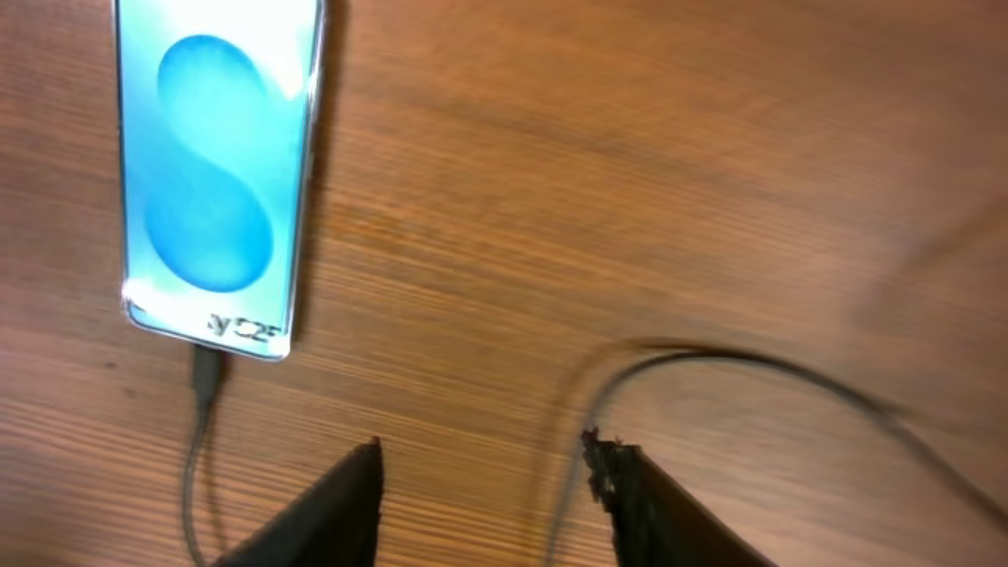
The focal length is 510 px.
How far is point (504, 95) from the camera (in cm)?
17.9
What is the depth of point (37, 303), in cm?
21.6
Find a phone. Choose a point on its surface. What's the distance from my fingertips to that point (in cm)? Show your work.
Where the fingertips would meet: pixel (498, 470), depth ≈ 9.5 cm
Phone: pixel (218, 55), depth ≈ 16.9 cm
Ahead = object depth - fingertip depth = 16.9 - 9.5 = 7.4 cm
Right of the fingertips ≈ -9.4 cm
Down from the fingertips ≈ -11.1 cm
Distance = √(ahead² + right² + down²) = √(7.4² + (-9.4)² + (-11.1)²) = 16.3 cm
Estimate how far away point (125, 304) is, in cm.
20.7
